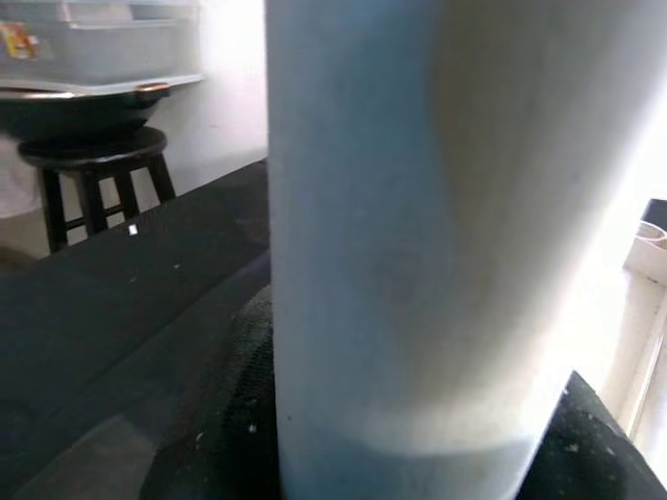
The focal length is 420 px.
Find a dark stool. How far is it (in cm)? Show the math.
Location: (87, 161)
Opposite edges: (42, 196), (163, 158)
Size in pixels = sqrt((163 - 42)^2 + (196 - 158)^2) = 127 px
Physical size: about 25.4 cm
Depth = focal length * physical size / size in pixels = 420 * 25.4 / 127 = 84.0 cm
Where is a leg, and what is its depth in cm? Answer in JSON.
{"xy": [158, 171], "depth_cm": 85.1}
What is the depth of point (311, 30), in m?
0.047
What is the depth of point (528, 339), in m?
0.056
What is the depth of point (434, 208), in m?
0.050
